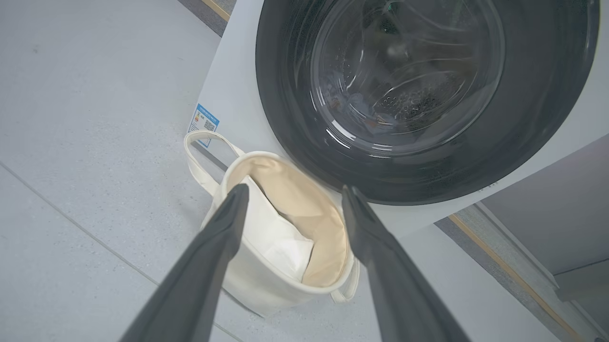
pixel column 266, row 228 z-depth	57.3 centimeters
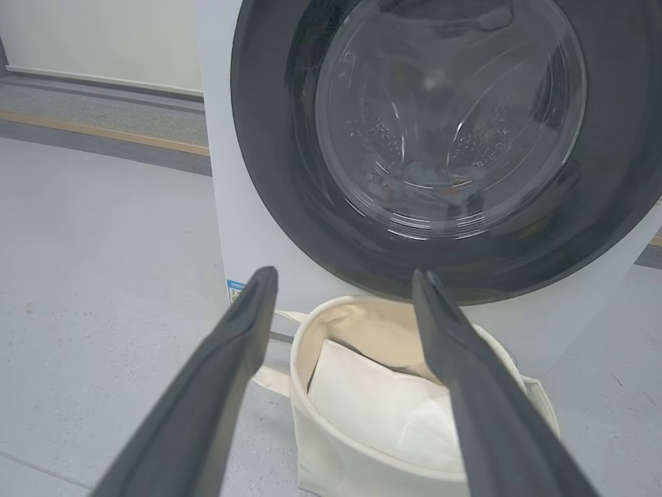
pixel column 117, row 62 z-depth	150.9 centimeters
